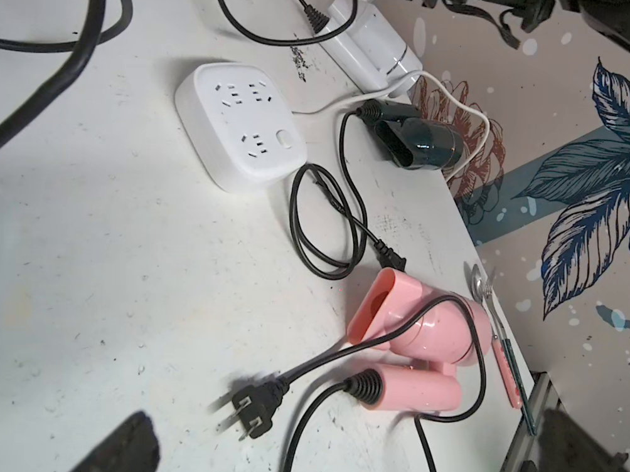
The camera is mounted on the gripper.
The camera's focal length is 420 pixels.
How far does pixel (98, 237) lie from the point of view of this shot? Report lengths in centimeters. approx. 25.3 centimeters
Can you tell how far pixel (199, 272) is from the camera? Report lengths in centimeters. approx. 29.3 centimeters
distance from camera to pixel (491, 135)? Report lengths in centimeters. approx. 68.0 centimeters
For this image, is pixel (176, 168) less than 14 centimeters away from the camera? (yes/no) no
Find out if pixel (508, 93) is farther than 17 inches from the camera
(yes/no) yes
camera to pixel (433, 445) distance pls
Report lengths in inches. approx. 16.2 inches
